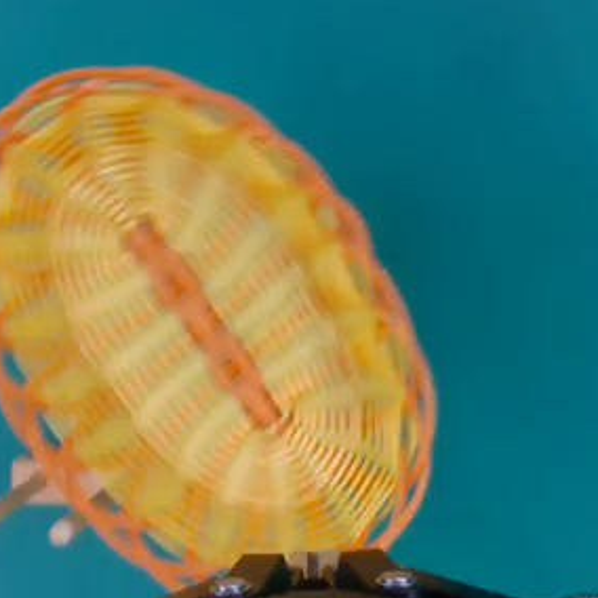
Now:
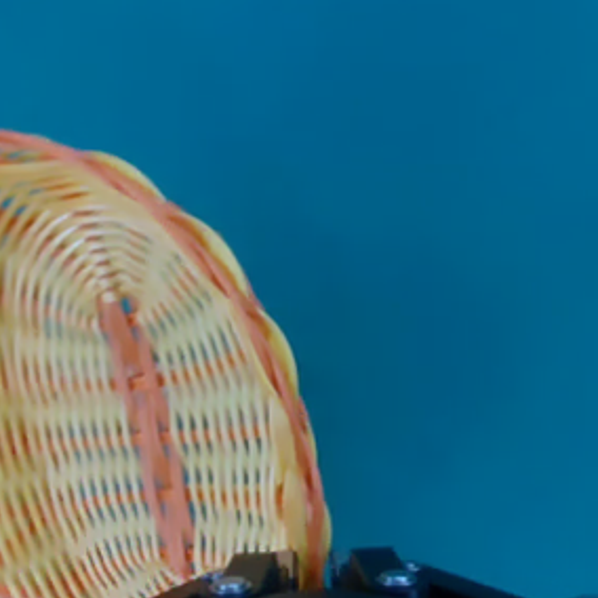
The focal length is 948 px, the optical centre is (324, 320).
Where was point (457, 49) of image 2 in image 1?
[507, 33]
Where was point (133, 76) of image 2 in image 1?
[232, 27]
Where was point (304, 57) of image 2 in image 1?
[375, 27]
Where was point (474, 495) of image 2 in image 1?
[472, 419]
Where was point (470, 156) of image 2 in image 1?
[506, 125]
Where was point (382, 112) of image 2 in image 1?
[435, 79]
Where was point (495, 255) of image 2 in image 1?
[517, 212]
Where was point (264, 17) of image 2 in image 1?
out of view
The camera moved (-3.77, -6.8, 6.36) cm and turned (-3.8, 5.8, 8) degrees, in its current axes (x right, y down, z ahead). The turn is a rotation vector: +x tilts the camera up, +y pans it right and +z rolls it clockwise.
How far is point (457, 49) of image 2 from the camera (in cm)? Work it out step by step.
Match in image 1: (507, 33)
Lens distortion: small
Corrected for the turn = (507, 33) rotated by (3.8, -5.8, -8) degrees = (366, -49)
Disparity in y = -49 - 49 = -98 px
Pixels from centre = -49 - 320 = -369 px
Depth = (focal length * move down - pixels from centre * move ahead) / disparity = (948 * (-6.8) - (-369) * 6.36) / (-98) = (-6446.4 - (-2346.84)) / (-98) = -4099.56 / (-98) = 41.8 cm
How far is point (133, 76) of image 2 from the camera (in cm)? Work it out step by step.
Match in image 1: (232, 27)
Lens distortion: small
Corrected for the turn = (232, 27) rotated by (3.8, -5.8, -8) degrees = (84, -26)
Disparity in y = -26 - 76 = -102 px
Pixels from centre = -26 - 320 = -346 px
Depth = (focal length * move down - pixels from centre * move ahead) / disparity = (948 * (-6.8) - (-346) * 6.36) / (-102) = (-6446.4 - (-2200.56)) / (-102) = -4245.84 / (-102) = 41.6 cm
